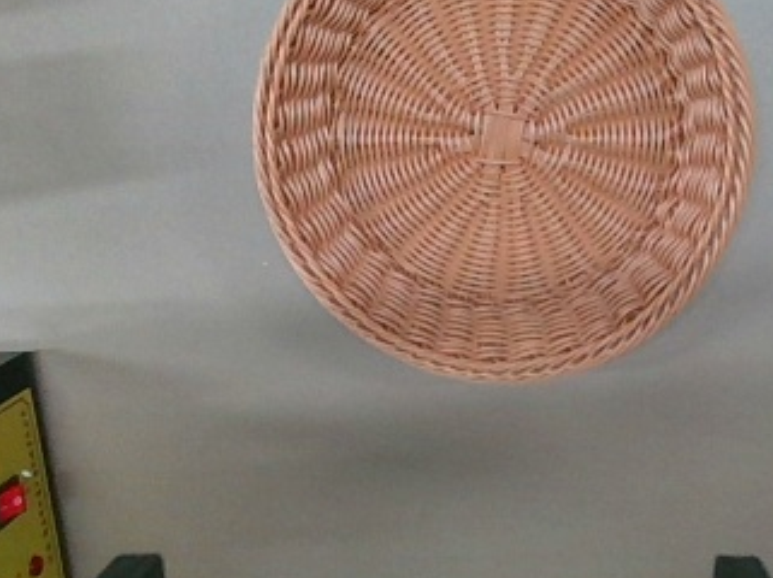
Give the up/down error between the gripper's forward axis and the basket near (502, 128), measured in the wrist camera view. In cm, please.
up by 7cm
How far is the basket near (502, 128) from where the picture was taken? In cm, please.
59cm
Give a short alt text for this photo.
Empty round wicker basket seen from above
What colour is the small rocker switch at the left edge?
Red
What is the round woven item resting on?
It is resting on a plain grey surface.
